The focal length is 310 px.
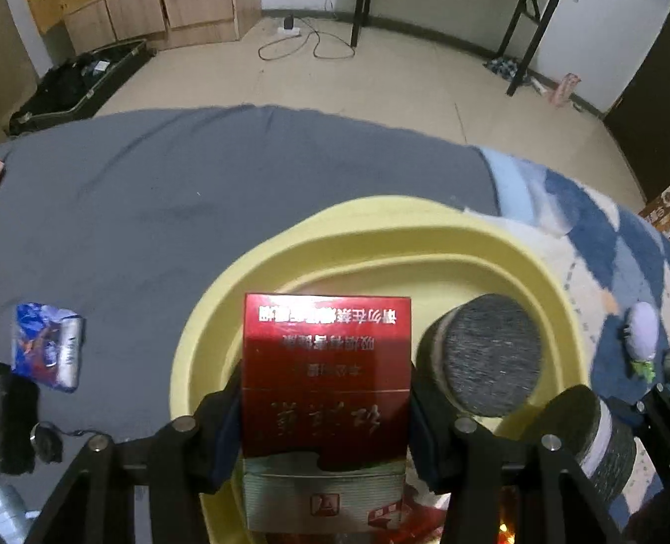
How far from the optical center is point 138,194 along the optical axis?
0.202 metres

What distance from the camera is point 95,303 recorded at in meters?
0.168

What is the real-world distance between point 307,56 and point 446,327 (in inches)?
53.75

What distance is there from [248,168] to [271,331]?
0.166 m

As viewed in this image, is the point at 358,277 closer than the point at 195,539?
No

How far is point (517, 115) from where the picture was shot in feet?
3.664

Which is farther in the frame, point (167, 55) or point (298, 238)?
point (167, 55)

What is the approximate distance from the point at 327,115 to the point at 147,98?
3.867 ft

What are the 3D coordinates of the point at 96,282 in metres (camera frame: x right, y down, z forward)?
(-0.173, 0.004, 0.173)

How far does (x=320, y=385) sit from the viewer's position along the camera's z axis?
0.092 meters

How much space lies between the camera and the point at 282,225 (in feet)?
0.669

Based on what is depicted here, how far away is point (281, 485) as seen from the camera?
0.267 ft

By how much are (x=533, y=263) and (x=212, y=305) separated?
19.9 cm

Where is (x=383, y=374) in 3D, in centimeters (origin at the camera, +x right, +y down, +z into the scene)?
(1.6, 3.3, 9.4)

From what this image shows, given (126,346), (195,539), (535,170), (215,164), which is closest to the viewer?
(195,539)

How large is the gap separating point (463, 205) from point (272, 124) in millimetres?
173

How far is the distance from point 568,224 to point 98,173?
17.35 inches

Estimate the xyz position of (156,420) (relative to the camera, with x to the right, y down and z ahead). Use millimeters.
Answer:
(-110, 90, 149)

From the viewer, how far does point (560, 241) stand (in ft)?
0.728

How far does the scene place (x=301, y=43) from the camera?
1.145m

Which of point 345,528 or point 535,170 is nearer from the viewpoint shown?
point 345,528

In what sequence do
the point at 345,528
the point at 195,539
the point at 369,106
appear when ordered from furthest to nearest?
the point at 369,106
the point at 345,528
the point at 195,539

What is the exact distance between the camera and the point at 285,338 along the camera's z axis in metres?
0.095
